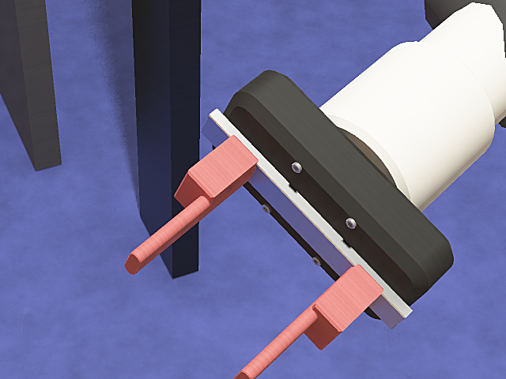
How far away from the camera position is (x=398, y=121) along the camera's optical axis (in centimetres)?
54.5

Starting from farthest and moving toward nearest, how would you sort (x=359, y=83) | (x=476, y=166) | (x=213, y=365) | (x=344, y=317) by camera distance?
1. (x=476, y=166)
2. (x=213, y=365)
3. (x=359, y=83)
4. (x=344, y=317)

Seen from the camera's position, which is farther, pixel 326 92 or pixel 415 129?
pixel 326 92

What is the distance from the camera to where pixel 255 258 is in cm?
172.8

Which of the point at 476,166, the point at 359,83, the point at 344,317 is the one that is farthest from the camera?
the point at 476,166

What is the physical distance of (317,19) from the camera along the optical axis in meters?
2.129

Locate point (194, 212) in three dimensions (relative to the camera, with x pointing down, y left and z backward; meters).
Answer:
(0.010, 0.025, -0.524)

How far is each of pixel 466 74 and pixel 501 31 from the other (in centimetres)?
4.1

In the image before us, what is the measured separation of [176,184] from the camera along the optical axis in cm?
156.4

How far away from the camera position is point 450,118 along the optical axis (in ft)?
1.829

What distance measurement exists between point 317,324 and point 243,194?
1294mm

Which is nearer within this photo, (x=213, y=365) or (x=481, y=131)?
(x=481, y=131)

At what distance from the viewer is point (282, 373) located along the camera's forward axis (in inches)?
62.53

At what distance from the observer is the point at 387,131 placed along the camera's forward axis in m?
0.541

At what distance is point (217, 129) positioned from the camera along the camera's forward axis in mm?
550

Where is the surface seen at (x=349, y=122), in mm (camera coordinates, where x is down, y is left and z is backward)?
(-30, -43, -543)

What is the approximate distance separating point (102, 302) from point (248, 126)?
3.778ft

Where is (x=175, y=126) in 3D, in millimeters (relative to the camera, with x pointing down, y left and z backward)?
(-77, 95, -1493)

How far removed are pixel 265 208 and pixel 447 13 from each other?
151 mm

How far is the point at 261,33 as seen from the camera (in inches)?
82.47

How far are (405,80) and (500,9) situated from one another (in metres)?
0.077

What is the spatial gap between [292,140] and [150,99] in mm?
1026

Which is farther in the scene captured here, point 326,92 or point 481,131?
point 326,92
